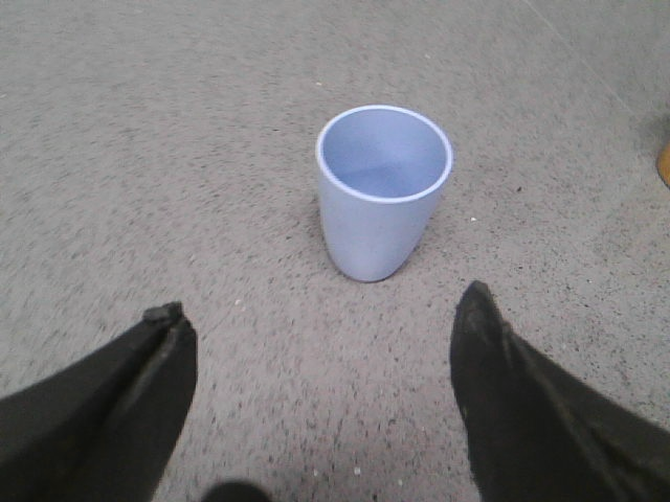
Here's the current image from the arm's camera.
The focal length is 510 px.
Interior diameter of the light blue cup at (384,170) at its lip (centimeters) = 7.3cm
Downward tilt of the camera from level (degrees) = 55 deg
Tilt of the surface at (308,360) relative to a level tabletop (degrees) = 0 deg
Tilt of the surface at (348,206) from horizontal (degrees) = 85 deg
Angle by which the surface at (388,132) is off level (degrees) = 86 deg
